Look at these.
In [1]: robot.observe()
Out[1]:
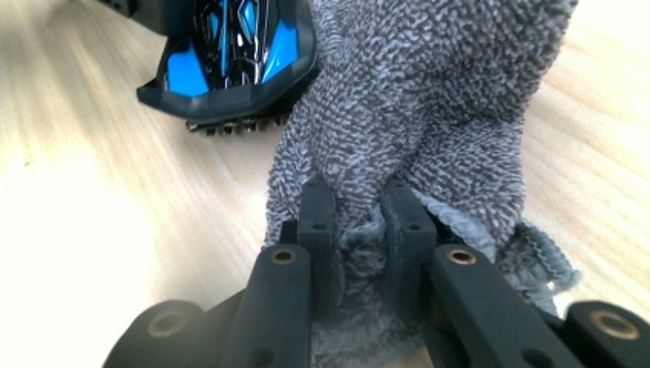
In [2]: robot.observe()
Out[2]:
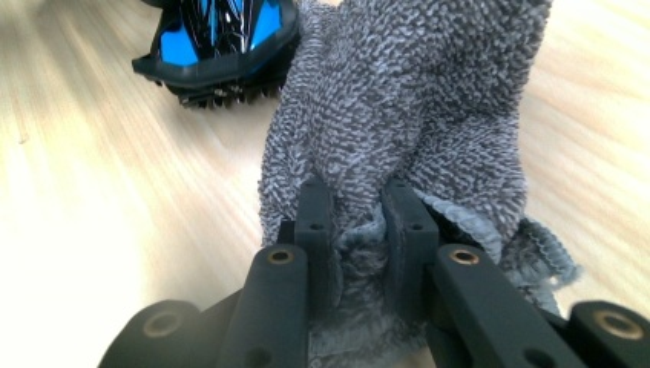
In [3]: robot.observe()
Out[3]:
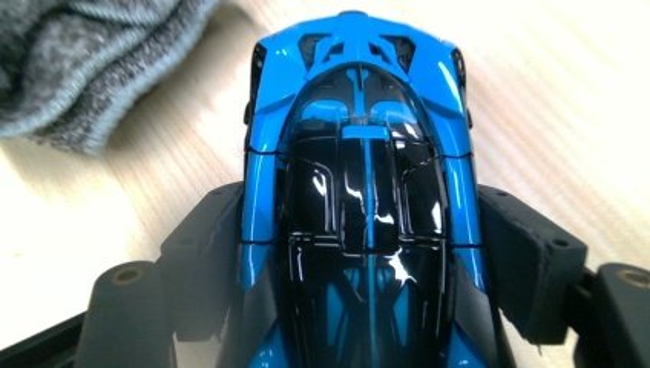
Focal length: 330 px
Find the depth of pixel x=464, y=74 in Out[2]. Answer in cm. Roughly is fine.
8 cm
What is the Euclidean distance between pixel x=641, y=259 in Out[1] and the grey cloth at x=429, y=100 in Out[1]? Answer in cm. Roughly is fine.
9 cm
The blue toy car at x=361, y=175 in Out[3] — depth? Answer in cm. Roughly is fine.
8 cm
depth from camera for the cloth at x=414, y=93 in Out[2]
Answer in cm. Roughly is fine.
8 cm
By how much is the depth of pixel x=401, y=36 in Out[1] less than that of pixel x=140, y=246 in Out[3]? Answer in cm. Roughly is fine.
4 cm
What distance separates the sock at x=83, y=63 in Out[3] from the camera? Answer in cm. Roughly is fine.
11 cm
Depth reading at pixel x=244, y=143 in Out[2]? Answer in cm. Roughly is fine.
15 cm
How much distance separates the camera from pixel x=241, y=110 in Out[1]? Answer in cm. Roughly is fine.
11 cm
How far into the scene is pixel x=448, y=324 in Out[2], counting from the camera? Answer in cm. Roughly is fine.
6 cm
